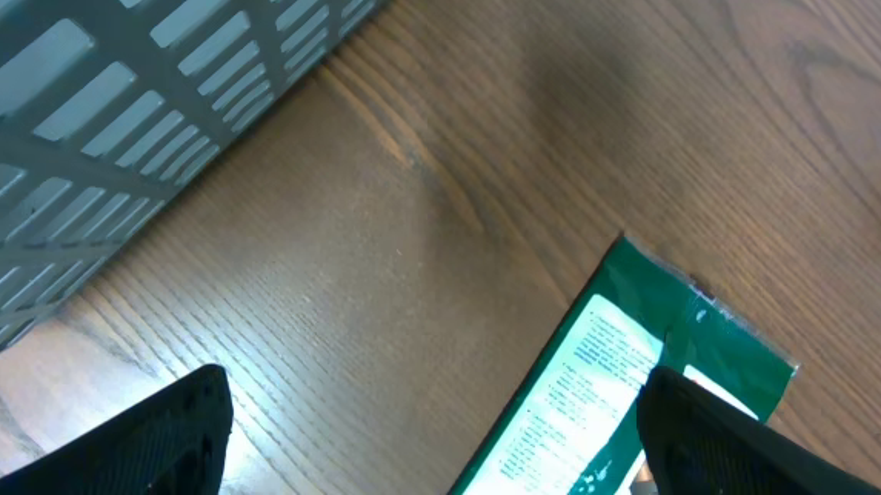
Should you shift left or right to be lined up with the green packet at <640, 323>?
Right

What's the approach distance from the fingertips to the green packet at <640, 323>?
Roughly 6.8 in

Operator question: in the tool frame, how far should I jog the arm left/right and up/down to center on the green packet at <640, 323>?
5.0 in to the right / 4.6 in down

